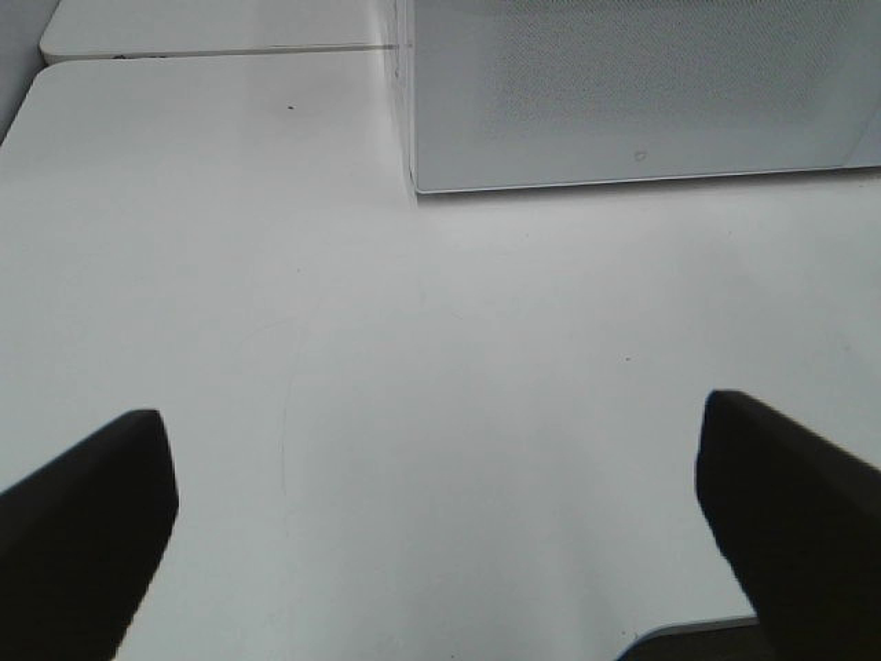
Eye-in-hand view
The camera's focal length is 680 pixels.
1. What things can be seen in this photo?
A pale surface, part of a boxy appliance with a grey mesh-patterned front, and two black gripper fingers.
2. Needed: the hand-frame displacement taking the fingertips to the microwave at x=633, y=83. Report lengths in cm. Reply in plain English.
Estimate: 14.6 cm right, 4.4 cm up and 40.7 cm forward.
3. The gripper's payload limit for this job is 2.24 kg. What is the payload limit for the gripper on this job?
The payload limit is 2.24 kg.
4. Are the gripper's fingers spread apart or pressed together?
Spread apart
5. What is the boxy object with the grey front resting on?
It is resting on the pale, lightly marked surface.
